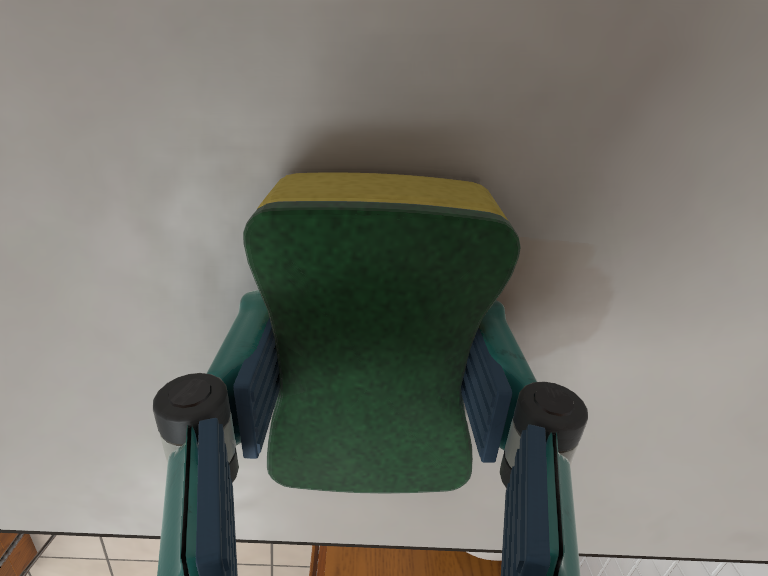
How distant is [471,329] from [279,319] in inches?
1.95

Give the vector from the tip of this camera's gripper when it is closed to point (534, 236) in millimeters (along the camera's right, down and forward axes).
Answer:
(50, -34, 4)

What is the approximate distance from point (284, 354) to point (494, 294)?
5.7 cm

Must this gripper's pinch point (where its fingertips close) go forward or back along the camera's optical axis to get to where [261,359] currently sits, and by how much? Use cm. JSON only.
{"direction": "back", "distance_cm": 2.4}

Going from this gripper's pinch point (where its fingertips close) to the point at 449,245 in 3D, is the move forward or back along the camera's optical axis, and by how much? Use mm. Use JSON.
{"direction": "back", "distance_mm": 31}

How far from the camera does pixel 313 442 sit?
0.136 metres

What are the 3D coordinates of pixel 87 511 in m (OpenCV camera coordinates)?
(-0.129, 0.097, 0.197)

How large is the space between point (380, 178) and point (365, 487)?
0.316ft

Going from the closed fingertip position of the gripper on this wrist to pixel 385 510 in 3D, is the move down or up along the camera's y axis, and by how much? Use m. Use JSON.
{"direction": "down", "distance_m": 0.081}

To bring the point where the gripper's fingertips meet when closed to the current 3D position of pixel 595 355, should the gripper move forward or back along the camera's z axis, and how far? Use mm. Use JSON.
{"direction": "forward", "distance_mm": 28}

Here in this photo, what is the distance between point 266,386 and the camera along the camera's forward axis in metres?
0.115

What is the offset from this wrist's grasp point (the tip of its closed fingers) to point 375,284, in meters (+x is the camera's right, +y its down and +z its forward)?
(0.001, -0.019, -0.026)

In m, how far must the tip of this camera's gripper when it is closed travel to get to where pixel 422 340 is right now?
0.022

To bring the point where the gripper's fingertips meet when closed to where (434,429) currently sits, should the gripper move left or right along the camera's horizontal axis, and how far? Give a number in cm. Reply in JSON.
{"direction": "right", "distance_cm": 1.8}

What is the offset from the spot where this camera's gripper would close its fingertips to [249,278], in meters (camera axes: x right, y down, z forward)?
(-0.039, -0.021, 0.009)

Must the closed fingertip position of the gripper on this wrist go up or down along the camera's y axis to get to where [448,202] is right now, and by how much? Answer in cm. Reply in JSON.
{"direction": "up", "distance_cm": 3.9}

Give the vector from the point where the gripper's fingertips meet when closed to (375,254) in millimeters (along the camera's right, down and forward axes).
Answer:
(1, -26, -30)

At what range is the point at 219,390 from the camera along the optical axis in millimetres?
98

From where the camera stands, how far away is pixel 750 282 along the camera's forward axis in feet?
0.492

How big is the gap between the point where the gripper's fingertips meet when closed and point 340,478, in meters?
0.044
